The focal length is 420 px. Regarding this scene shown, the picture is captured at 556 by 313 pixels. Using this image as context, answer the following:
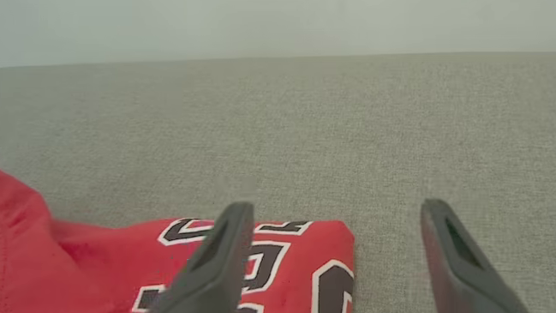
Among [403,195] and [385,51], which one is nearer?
[403,195]

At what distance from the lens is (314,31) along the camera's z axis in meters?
0.582

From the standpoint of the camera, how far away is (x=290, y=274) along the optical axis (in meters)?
0.174

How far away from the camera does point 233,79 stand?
41.3 centimetres

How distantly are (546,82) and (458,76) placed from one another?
6.9 centimetres

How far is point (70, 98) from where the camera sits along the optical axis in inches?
16.95

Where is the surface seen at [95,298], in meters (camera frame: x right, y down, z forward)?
(-0.078, 0.061, 0.189)

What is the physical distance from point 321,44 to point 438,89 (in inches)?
11.30

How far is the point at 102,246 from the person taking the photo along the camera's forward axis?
0.210m

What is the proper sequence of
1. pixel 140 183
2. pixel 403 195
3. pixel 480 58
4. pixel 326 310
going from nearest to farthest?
pixel 326 310 < pixel 403 195 < pixel 140 183 < pixel 480 58

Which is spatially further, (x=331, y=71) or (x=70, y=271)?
(x=331, y=71)

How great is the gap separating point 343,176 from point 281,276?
0.339 ft

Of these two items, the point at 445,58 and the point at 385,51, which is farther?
the point at 385,51

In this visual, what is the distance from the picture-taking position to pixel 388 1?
0.528 m

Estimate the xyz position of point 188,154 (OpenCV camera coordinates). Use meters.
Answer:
(-0.062, -0.001, 0.313)

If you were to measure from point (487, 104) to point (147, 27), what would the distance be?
20.44 inches

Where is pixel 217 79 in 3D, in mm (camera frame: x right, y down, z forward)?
(-55, -72, 418)

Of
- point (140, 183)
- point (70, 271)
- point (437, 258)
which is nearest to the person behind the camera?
point (437, 258)

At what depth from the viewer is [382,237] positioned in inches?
8.44

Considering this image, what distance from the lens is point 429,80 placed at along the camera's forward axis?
0.344 meters

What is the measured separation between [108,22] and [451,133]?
0.571 m

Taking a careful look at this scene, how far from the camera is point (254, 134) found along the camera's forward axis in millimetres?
320

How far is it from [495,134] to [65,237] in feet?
0.848
